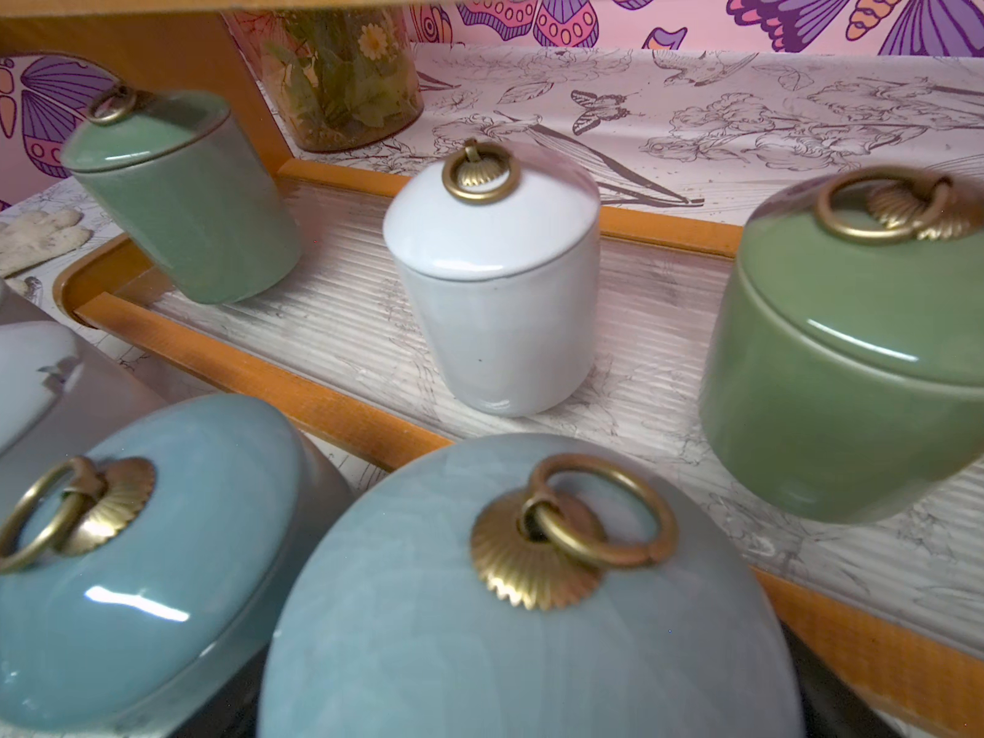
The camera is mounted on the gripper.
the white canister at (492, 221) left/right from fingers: 0.012 metres left
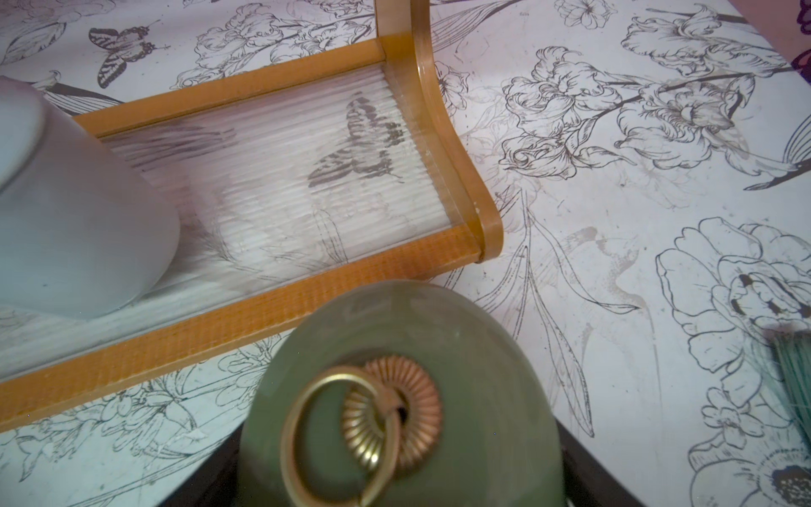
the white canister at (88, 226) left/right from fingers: 0.130 metres left
